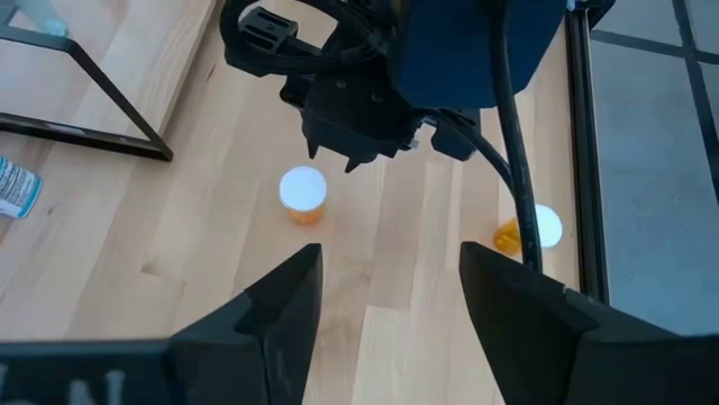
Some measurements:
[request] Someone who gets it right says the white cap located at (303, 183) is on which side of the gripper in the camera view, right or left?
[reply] left
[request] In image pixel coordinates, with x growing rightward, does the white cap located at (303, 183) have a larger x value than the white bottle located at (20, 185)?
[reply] yes
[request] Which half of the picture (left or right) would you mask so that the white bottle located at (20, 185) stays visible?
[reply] right
